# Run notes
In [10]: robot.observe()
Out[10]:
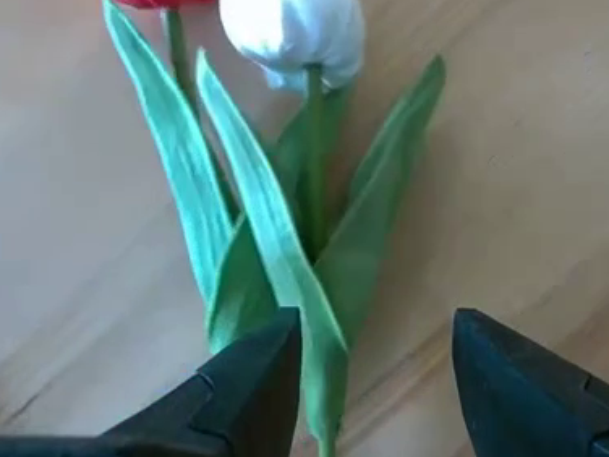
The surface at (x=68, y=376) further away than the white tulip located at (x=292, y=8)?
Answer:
Yes.
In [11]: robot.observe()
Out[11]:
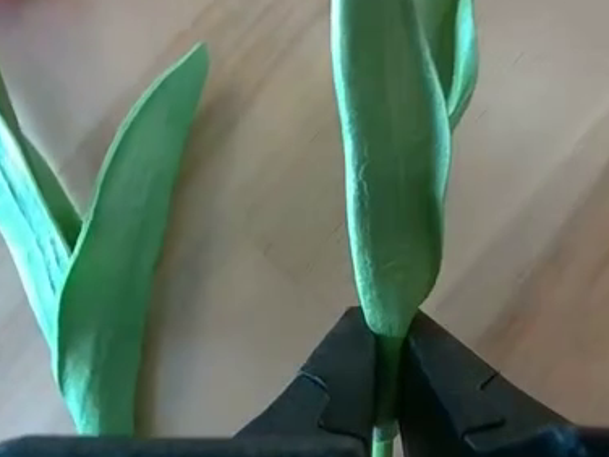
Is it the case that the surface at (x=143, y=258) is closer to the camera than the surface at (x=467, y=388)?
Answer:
No.
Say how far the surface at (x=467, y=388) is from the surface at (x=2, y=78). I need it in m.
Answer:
0.107 m.
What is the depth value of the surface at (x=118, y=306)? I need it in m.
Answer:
0.106 m.
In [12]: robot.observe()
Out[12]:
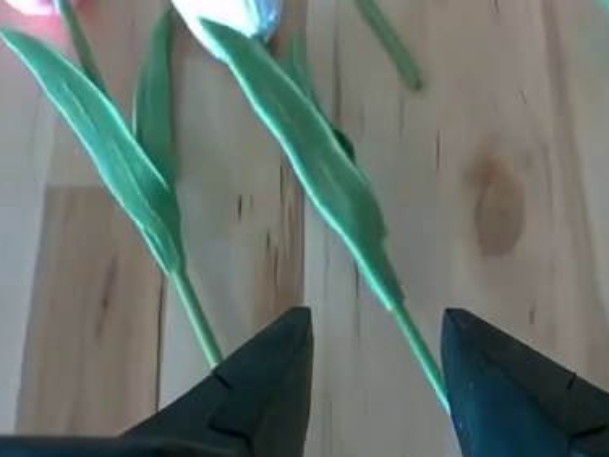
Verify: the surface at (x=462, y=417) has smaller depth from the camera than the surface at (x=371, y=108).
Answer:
Yes.
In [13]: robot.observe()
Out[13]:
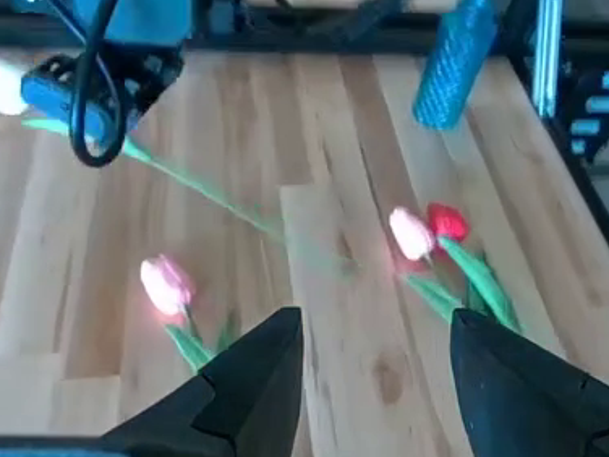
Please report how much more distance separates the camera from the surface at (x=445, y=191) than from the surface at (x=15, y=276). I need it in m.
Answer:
0.098 m.
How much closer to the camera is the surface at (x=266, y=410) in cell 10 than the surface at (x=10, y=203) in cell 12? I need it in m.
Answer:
0.109 m.
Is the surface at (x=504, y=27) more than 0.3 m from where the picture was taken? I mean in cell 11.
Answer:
No.
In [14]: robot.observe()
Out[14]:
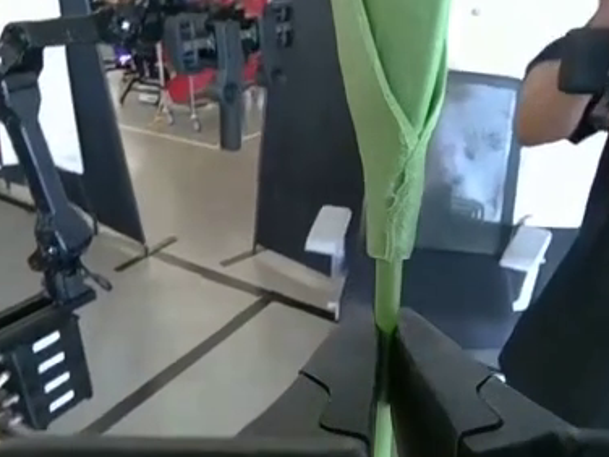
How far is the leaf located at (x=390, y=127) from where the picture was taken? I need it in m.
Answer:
0.088 m.
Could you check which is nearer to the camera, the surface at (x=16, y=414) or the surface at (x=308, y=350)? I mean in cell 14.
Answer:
The surface at (x=16, y=414).
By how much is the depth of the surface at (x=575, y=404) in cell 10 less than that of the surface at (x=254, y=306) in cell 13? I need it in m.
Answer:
0.359 m.
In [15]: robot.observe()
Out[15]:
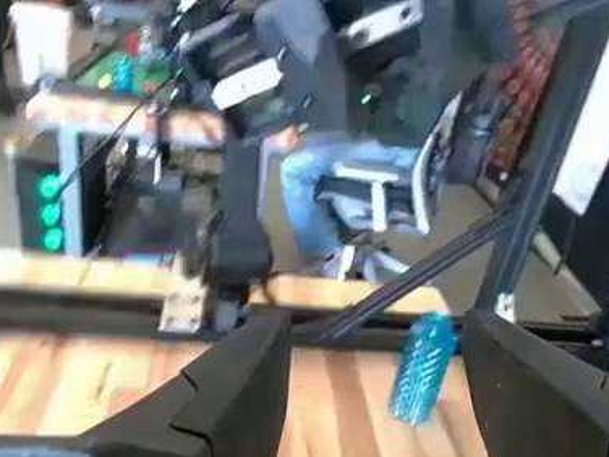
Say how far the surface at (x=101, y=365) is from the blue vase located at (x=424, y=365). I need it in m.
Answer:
0.380 m.
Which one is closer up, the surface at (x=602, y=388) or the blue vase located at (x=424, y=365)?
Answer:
The surface at (x=602, y=388).
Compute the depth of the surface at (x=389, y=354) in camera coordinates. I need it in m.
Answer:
0.724 m.
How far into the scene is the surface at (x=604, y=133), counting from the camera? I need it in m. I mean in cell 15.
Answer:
2.451 m.
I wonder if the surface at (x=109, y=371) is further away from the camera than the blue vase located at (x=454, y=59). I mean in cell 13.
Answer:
No.
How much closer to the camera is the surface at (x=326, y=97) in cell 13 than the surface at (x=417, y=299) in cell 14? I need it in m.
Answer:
0.932 m.
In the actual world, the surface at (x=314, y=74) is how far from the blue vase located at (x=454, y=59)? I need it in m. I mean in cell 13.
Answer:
0.165 m.
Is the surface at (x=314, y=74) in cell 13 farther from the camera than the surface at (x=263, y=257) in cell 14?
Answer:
No.
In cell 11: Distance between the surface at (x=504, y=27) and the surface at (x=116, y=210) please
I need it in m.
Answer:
0.095 m.
